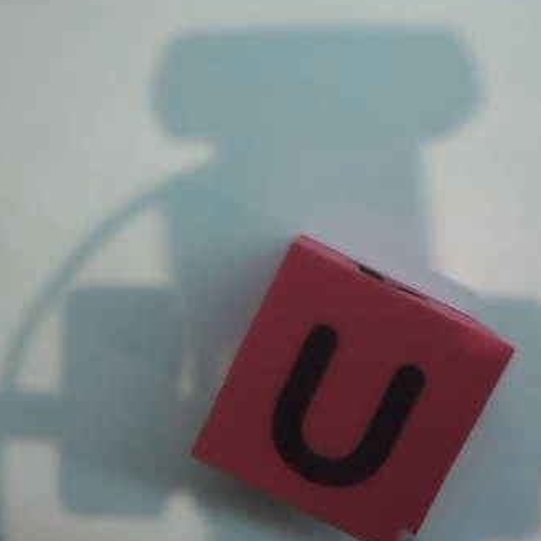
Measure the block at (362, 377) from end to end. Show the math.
Actual size ~ 5.2 cm
Edges: (298, 508), (407, 288)
Size in pixels = sqrt((407 - 298)**2 + (508 - 288)**2) = 246 px
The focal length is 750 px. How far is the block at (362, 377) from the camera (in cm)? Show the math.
Depth = focal length * actual size / size in pixels = 750 * 5.2 / 246 = 15.9 cm
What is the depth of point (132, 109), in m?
0.21
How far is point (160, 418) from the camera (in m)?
0.21
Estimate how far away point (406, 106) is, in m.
0.20
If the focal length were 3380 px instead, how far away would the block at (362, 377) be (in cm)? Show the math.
Depth = focal length * actual size / size in pixels = 3380 * 5.2 / 246 = 71.4 cm
